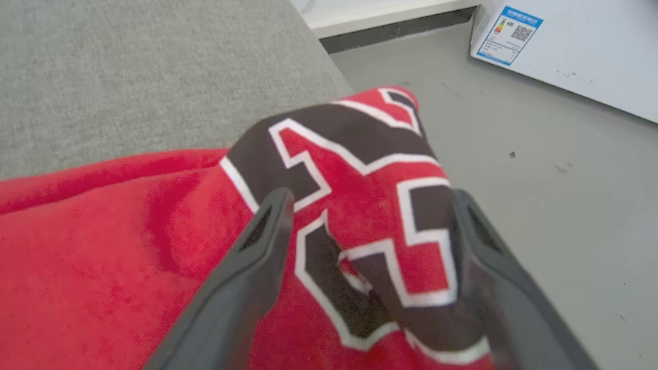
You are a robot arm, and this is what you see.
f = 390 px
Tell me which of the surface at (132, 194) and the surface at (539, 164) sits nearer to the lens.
surface at (132, 194)
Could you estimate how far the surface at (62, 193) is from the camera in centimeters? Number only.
13.3
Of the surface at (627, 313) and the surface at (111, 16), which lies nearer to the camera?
surface at (111, 16)
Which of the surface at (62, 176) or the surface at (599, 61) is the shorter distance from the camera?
surface at (62, 176)
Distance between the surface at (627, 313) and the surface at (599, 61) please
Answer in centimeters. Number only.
45.1
